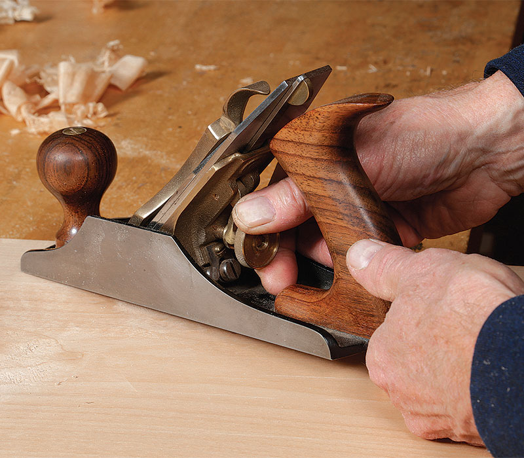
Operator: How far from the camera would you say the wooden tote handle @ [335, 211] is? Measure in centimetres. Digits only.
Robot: 46.3
